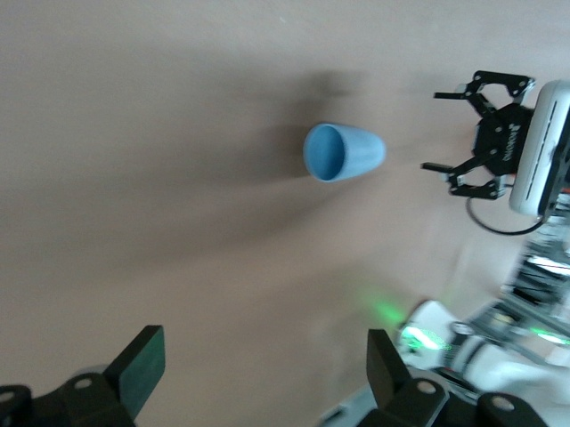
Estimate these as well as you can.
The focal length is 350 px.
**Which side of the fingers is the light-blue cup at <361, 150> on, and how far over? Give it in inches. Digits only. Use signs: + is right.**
4

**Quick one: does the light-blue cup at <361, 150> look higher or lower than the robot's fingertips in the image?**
higher

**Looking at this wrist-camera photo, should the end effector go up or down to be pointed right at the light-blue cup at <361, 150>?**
up

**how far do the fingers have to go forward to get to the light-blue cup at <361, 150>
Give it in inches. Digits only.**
12

